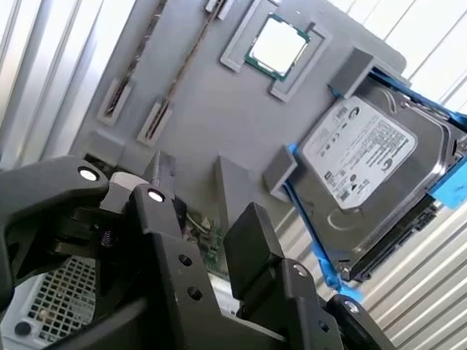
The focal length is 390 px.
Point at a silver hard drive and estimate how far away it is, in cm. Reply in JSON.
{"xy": [369, 162], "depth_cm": 24.5}
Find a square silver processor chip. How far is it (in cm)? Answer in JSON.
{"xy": [277, 46], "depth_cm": 29.0}
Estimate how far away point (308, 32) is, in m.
0.288
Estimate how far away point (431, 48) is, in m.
0.307
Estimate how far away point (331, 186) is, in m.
0.270
